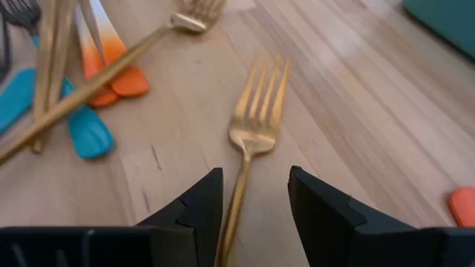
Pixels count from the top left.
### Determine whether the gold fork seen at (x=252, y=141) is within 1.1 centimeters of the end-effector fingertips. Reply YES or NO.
NO

